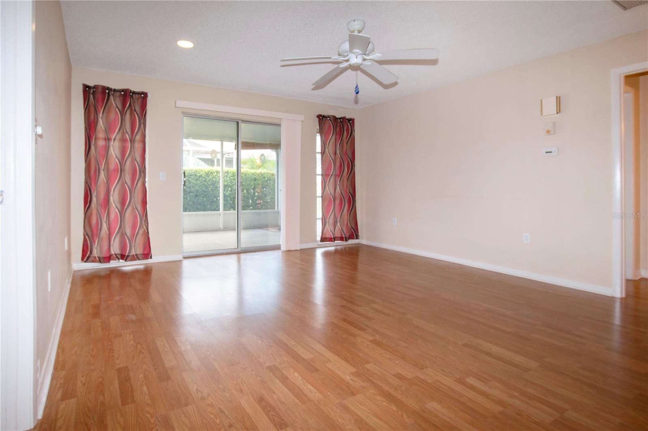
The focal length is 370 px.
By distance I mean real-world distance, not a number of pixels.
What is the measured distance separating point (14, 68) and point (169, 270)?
341 cm

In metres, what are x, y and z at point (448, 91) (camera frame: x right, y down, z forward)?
(1.78, -1.77, 5.25)

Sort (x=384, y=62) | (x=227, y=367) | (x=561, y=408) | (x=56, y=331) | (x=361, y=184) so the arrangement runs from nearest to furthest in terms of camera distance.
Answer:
(x=561, y=408) < (x=227, y=367) < (x=56, y=331) < (x=384, y=62) < (x=361, y=184)

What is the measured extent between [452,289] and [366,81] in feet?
10.0

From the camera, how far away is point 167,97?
202 inches

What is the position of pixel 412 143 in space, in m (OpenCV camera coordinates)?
(1.41, -1.15, 5.87)

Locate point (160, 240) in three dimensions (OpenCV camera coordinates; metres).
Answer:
(-2.28, 0.35, 5.15)

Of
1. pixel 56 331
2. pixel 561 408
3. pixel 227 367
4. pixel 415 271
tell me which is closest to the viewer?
pixel 561 408

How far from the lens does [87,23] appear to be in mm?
3381

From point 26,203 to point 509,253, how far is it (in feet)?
15.5

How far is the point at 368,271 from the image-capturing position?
4645mm

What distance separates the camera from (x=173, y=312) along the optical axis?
3047 mm

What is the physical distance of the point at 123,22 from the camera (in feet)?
11.0

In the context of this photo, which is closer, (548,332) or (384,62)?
(548,332)

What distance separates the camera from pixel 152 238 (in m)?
5.10

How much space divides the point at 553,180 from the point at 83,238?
5.63 m

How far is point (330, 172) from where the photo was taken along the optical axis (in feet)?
21.6

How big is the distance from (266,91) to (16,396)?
502cm

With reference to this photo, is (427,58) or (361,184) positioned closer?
(427,58)

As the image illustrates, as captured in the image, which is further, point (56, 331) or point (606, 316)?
point (606, 316)

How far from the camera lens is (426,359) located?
7.39 feet

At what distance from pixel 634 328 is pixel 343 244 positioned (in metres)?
4.50

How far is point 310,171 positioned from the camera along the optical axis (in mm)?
6477
